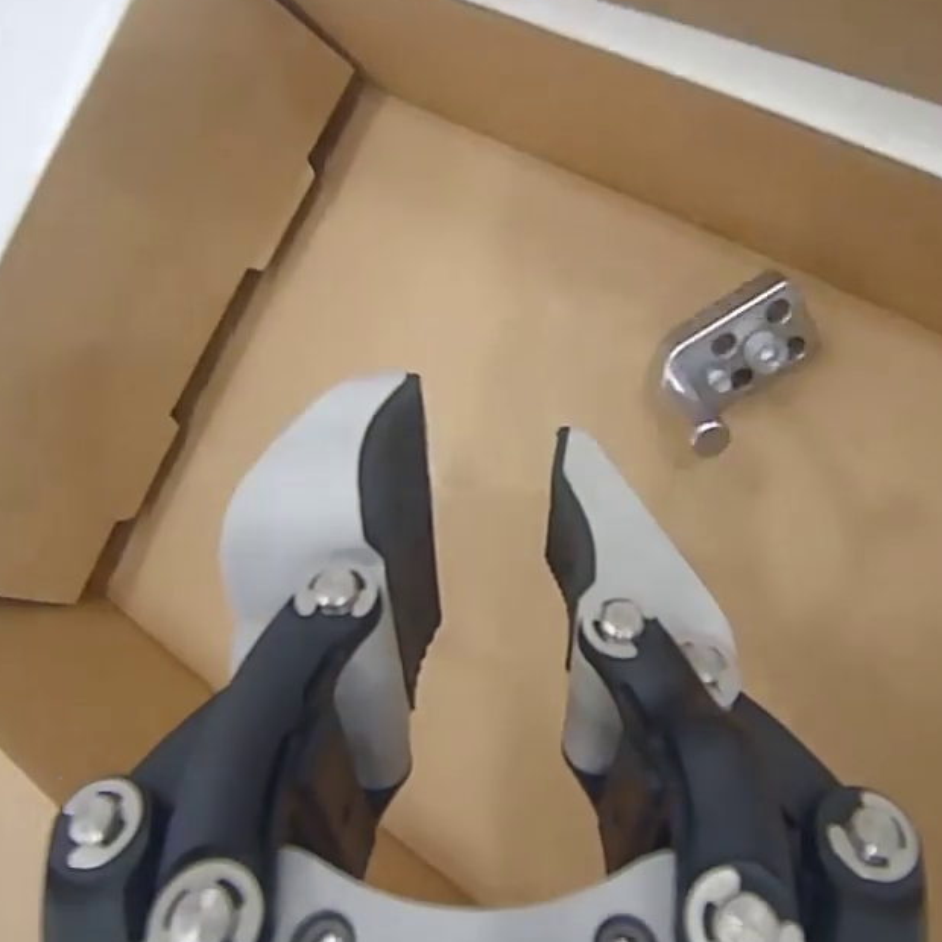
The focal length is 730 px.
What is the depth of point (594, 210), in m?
0.211
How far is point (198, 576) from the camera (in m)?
0.243
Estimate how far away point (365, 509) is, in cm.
10.7
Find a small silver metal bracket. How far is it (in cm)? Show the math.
Location: (758, 330)
Opposite edges: (675, 414), (795, 286)
Apparent size = sqrt((795 - 675)^2 + (414 - 286)^2) = 175 px
Physical size: about 4.5 cm
Distance from the camera = focal length * physical size / apparent size = 730 * 4.5 / 175 = 18.8 cm
